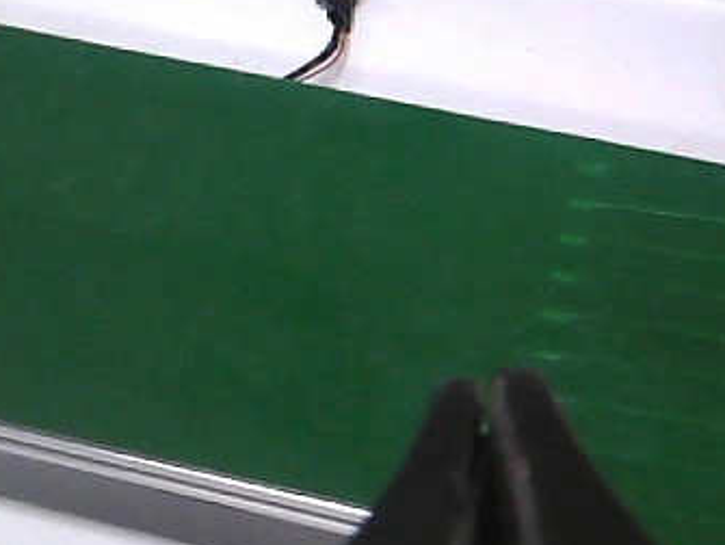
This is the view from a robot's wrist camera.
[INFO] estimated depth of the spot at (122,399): 33.1 centimetres
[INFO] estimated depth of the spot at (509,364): 32.6 centimetres
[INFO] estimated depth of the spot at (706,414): 31.1 centimetres
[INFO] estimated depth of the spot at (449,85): 47.8 centimetres
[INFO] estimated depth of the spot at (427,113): 37.8 centimetres
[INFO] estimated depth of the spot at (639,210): 35.0 centimetres
